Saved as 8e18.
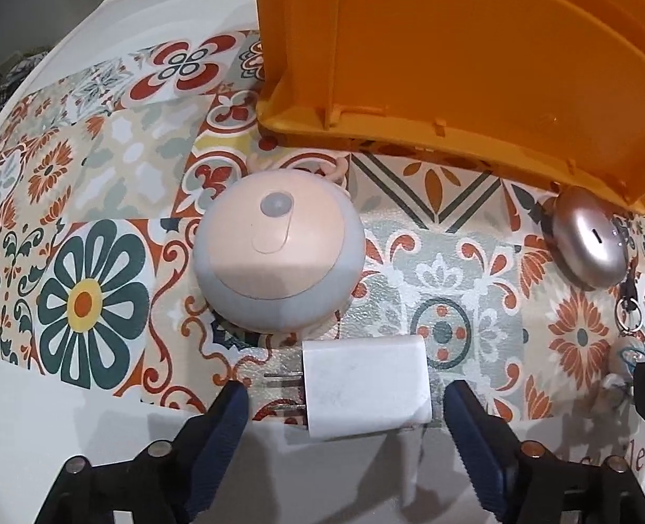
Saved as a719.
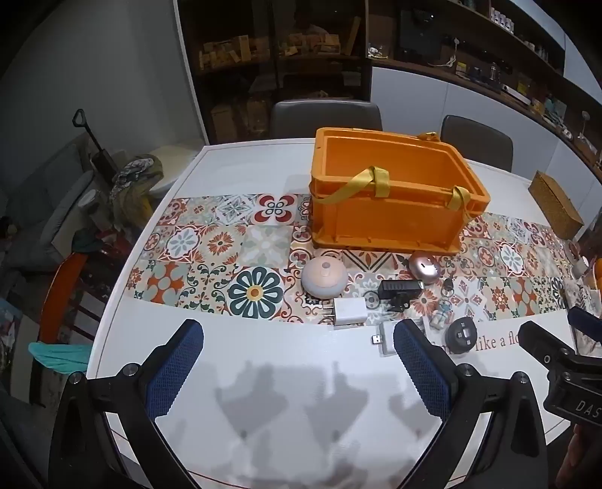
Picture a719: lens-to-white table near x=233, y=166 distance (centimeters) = 61.1
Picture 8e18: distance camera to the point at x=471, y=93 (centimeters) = 13.4
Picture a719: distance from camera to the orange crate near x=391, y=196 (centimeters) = 30.2
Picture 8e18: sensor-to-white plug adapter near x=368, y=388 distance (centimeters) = 10.6
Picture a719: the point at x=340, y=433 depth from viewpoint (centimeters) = 23.2
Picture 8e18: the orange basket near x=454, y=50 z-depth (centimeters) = 11.1
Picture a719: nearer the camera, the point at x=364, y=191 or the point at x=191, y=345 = point at x=191, y=345
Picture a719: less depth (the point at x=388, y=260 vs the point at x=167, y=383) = point at x=167, y=383
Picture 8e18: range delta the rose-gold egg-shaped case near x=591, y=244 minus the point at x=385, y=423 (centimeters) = 2.5
